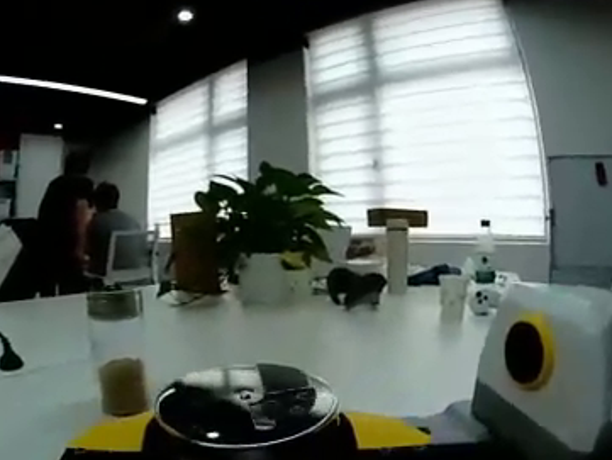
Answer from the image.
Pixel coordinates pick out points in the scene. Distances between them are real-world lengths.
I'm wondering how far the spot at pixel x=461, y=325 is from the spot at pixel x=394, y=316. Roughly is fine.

roughly 6 inches

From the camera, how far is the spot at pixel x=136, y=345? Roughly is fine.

roughly 12 inches

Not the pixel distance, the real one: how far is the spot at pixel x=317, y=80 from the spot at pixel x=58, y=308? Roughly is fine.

roughly 102 inches

